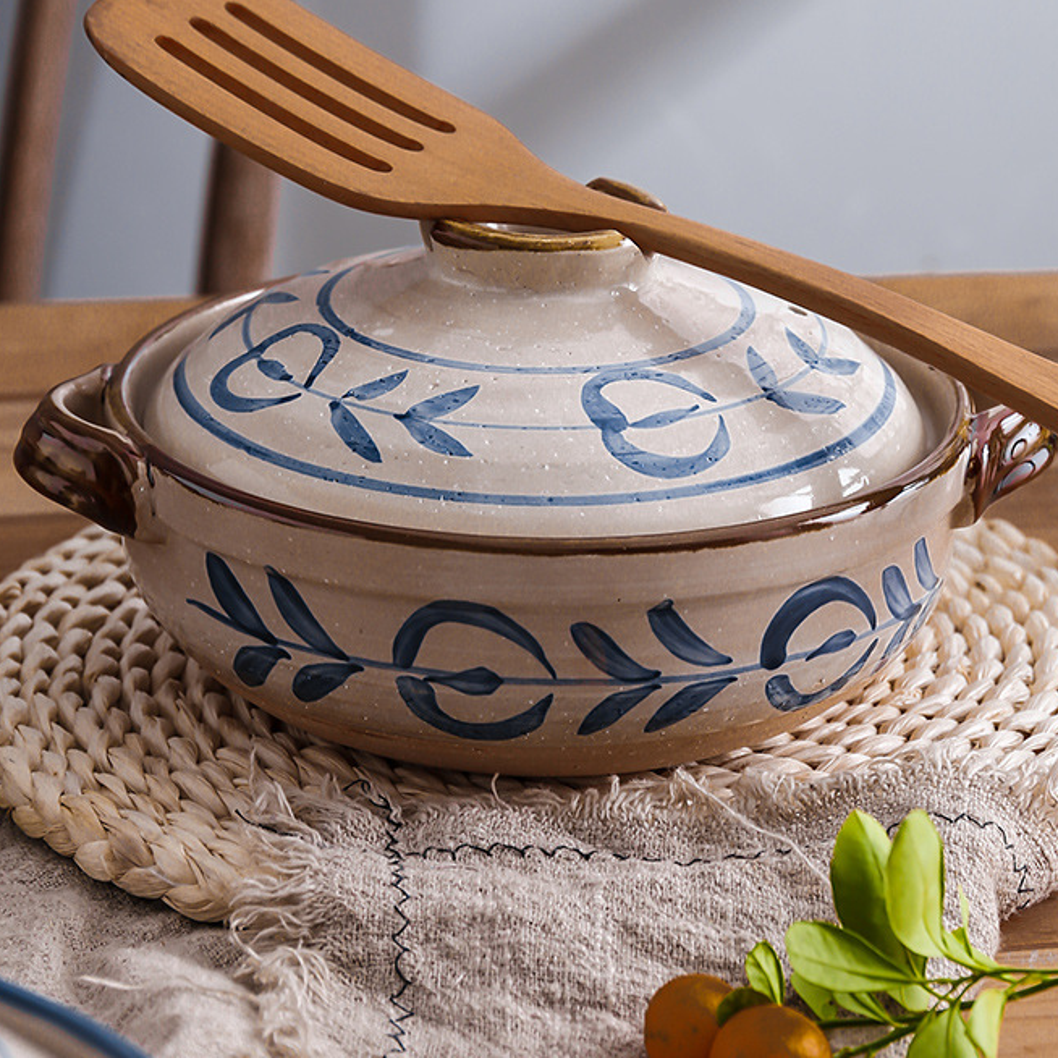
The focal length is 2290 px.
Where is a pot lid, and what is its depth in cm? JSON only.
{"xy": [531, 392], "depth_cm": 57.4}
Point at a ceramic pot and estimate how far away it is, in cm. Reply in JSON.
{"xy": [526, 500], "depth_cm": 55.1}
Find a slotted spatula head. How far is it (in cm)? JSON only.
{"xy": [319, 104], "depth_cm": 65.2}
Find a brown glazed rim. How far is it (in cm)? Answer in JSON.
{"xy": [518, 545], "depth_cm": 53.5}
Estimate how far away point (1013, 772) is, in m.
0.584
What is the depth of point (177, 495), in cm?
57.3
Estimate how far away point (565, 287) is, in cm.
60.4
